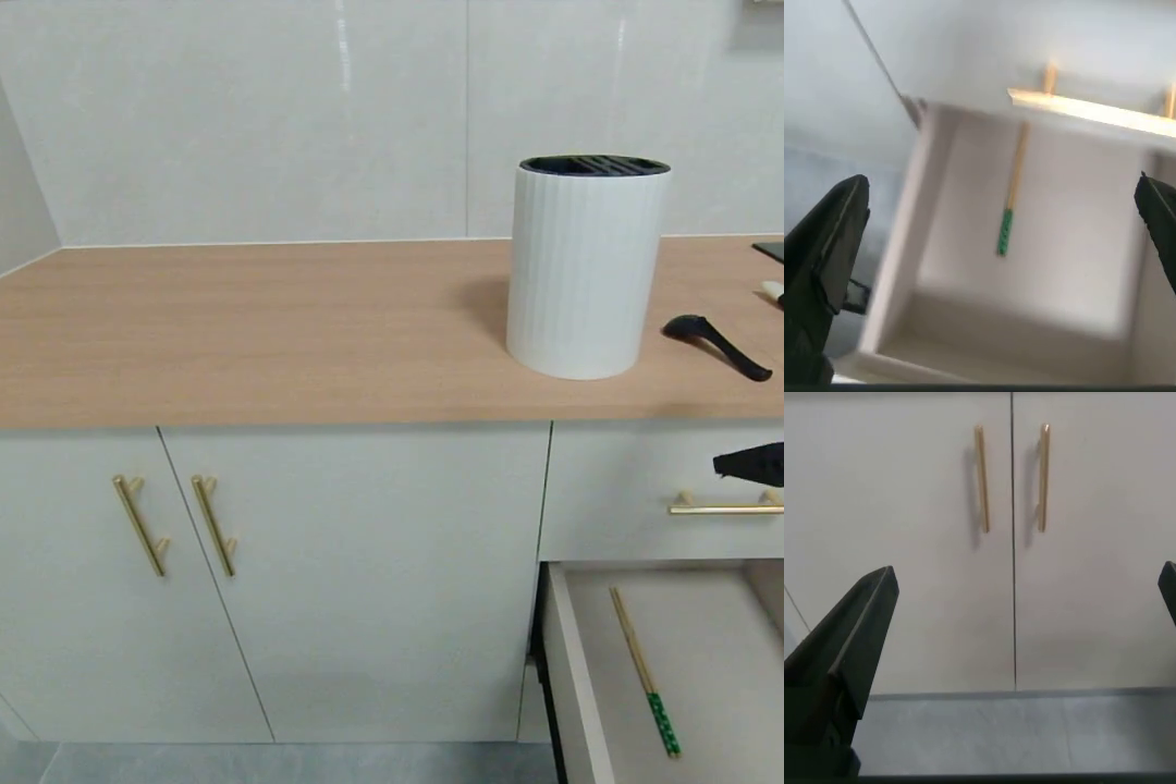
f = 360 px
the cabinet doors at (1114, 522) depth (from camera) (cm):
50.4
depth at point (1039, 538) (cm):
52.8
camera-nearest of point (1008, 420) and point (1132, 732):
point (1008, 420)
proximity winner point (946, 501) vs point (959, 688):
point (946, 501)
